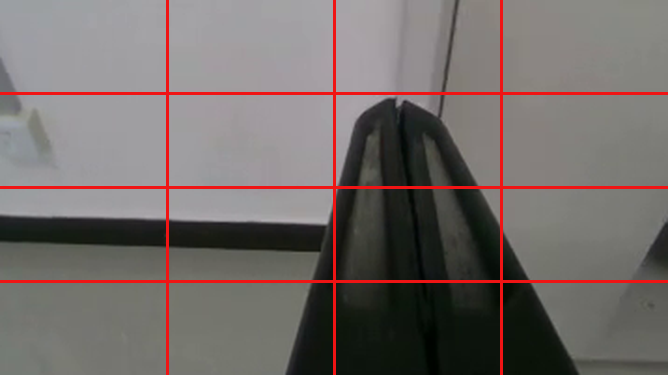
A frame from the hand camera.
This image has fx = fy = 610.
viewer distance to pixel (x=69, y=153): 88.4cm
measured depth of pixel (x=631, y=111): 45.7cm
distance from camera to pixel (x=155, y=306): 95.7cm
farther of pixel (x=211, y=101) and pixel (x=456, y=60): Pixel (x=211, y=101)
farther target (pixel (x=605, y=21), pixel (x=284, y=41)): Pixel (x=284, y=41)
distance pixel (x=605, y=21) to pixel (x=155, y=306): 77.7cm
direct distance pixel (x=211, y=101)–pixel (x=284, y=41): 13.8cm
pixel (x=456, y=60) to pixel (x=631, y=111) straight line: 15.1cm
